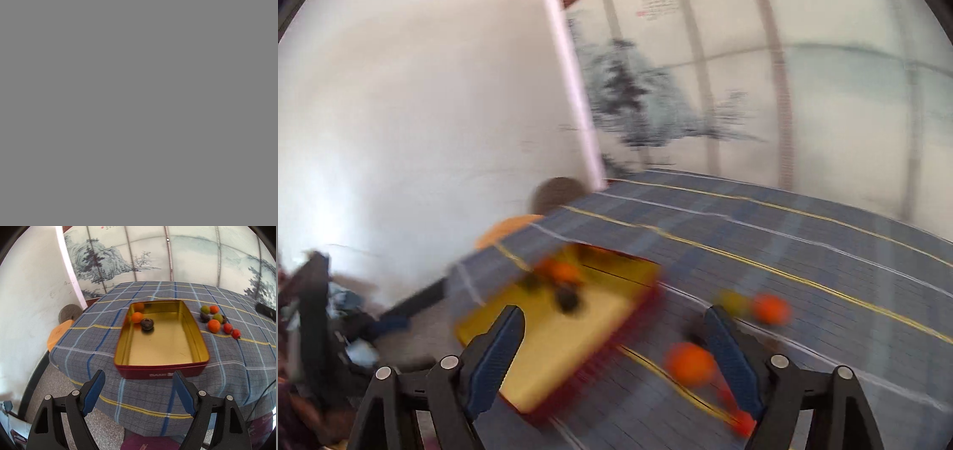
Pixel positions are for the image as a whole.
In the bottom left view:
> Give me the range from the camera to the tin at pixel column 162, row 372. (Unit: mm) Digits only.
176
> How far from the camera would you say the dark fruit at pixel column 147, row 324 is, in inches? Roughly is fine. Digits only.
11
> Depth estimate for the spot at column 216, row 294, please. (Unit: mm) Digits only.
438
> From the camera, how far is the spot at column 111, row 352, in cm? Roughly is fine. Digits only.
26
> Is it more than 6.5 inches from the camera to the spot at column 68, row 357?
Yes.
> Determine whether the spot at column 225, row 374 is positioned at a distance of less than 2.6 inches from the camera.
No.
